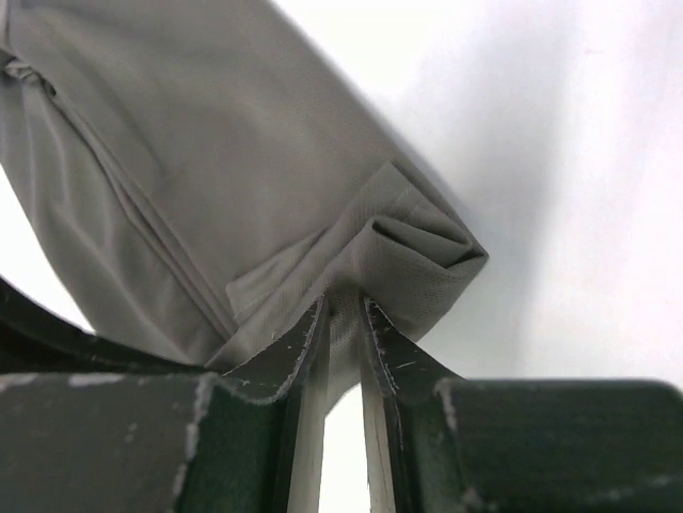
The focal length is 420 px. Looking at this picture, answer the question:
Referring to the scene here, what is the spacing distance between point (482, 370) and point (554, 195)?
0.07 meters

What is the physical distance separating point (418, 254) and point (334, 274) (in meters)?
0.03

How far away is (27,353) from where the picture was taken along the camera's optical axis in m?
0.15

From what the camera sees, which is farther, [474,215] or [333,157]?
[333,157]

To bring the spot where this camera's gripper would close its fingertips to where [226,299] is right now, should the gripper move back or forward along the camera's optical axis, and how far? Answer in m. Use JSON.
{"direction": "forward", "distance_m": 0.057}

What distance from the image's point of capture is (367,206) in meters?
0.15

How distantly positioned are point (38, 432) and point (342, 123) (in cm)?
14.8

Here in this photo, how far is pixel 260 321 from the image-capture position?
18.9 cm

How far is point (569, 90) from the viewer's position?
0.13 metres

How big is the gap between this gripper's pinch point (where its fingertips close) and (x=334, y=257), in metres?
0.02

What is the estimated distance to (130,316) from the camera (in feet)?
0.80

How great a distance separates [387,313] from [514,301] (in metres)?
0.04

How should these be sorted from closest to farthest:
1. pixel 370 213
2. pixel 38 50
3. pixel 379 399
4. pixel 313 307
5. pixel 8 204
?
pixel 379 399 < pixel 313 307 < pixel 370 213 < pixel 38 50 < pixel 8 204

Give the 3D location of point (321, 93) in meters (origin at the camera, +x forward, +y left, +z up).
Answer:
(0.164, 0.010, 0.065)

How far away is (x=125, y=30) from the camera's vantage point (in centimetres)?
20.9

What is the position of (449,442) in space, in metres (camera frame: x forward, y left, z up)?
(0.034, -0.008, -0.015)

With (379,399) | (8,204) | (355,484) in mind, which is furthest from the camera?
(8,204)

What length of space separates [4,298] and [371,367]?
14.3 centimetres

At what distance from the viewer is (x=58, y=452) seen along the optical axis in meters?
0.03

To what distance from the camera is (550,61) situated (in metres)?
0.13

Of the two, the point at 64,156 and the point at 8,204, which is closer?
the point at 64,156

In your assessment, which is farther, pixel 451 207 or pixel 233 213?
pixel 233 213

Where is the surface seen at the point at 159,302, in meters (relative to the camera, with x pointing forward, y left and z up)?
(0.228, 0.103, -0.024)

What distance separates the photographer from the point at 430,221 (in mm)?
146

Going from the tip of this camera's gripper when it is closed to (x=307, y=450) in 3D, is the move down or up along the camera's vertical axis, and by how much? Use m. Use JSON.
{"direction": "down", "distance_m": 0.018}

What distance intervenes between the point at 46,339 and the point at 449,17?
0.599 feet

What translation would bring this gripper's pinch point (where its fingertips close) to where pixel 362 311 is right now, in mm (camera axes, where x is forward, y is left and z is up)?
(-21, -6, 1)
